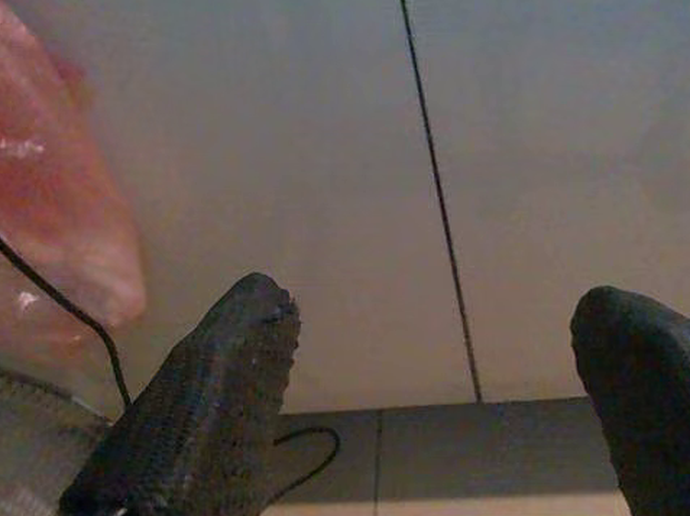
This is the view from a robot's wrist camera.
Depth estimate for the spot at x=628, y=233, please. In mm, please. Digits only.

483

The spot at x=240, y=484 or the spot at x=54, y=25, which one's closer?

spot at x=240, y=484

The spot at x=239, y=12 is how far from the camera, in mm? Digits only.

382

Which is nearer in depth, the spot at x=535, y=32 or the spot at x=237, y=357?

spot at x=237, y=357

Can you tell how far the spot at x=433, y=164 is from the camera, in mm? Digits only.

455

